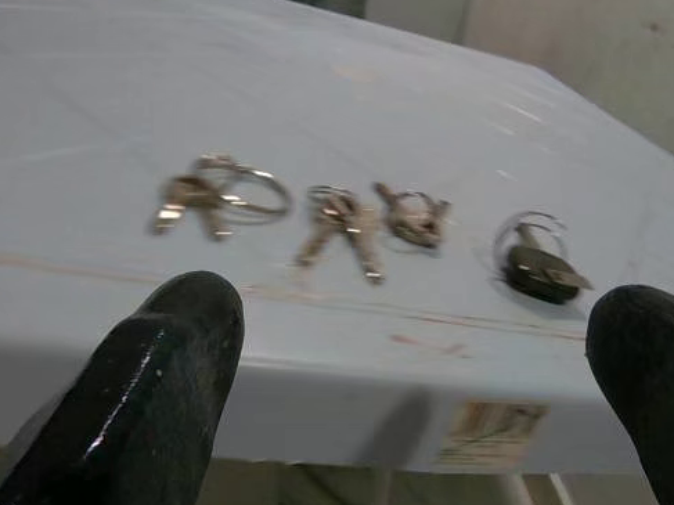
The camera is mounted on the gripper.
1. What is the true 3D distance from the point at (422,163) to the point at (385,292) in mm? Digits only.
159
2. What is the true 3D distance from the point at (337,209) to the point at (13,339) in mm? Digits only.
142
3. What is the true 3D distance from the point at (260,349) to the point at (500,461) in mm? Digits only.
96
